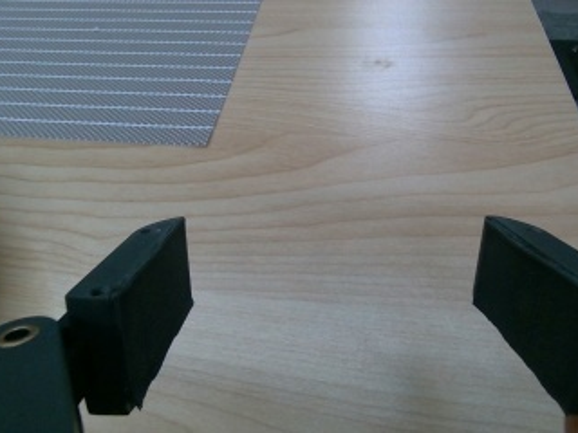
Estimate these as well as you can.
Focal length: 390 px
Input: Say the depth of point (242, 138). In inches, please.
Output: 7.7
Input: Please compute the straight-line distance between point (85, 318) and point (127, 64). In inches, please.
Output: 8.4
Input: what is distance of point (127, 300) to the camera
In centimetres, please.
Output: 6.8
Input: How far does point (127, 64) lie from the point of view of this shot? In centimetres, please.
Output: 23.9
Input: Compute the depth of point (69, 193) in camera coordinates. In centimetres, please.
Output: 18.3
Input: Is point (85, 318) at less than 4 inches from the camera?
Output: Yes
